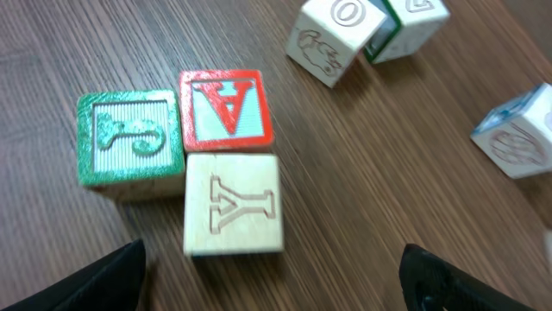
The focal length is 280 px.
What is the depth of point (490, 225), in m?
0.138
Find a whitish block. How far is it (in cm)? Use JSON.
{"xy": [336, 26], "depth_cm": 11.9}
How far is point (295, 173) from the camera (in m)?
0.126
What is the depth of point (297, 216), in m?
0.120
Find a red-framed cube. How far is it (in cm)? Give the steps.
Location: (225, 115)
Endpoints: (181, 111), (268, 109)
Size in the image = √((268 - 181)² + (111 - 109)²) = 87 px
Physical size ≈ 3.0 cm
Distance from the camera = focal length × physical size / size in the image = 280 × 3.0 / 87 = 9.7 cm
